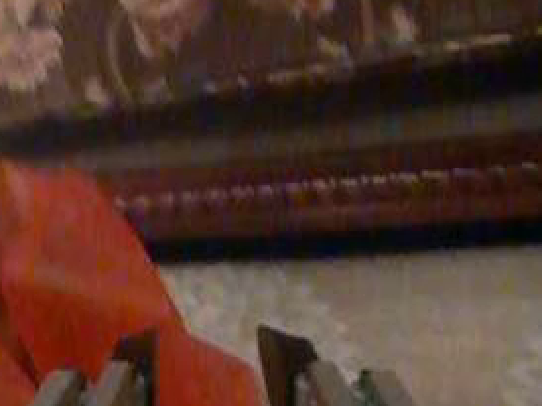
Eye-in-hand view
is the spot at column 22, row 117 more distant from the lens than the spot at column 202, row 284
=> No
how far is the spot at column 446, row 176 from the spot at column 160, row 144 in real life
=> 0.399 meters
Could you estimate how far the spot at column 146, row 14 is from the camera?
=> 0.800 meters
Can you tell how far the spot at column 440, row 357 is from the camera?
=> 0.844 meters
